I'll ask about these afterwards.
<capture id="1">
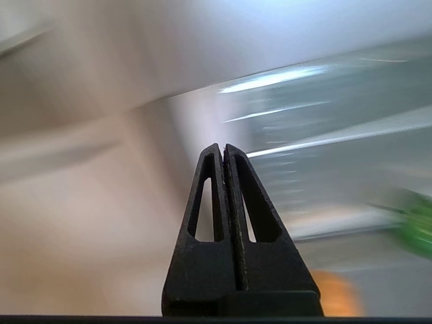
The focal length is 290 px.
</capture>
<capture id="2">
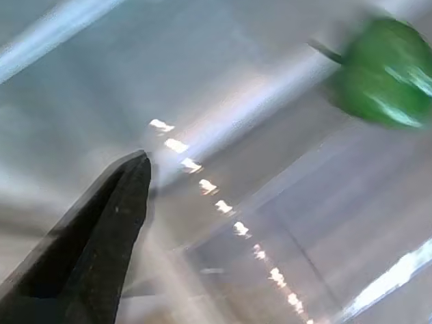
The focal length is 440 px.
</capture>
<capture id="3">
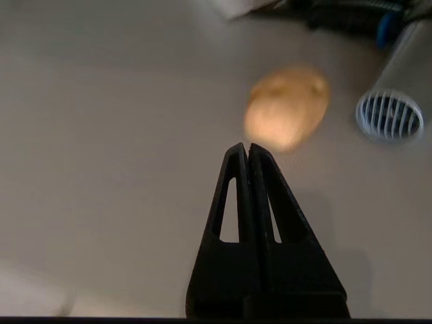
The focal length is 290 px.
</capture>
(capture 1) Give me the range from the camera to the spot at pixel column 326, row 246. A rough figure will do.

20 inches from the camera.

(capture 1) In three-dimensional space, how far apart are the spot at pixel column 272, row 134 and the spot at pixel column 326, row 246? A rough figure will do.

approx 9 inches

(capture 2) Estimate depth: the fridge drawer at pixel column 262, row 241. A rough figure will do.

The fridge drawer at pixel column 262, row 241 sits about 16 inches away.

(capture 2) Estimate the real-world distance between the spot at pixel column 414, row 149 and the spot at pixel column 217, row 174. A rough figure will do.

It comes to 7 inches.

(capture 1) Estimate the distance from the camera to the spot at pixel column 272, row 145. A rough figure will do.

I'd say 18 inches.

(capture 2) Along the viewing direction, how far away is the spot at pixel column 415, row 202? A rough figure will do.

It's roughly 15 inches from the lens.

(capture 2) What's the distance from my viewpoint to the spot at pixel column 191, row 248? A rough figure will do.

About 16 inches.

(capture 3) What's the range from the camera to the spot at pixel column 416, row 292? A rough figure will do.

Depth: 7 inches.

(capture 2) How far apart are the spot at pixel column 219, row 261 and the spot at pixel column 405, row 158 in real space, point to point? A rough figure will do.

I get 8 inches.

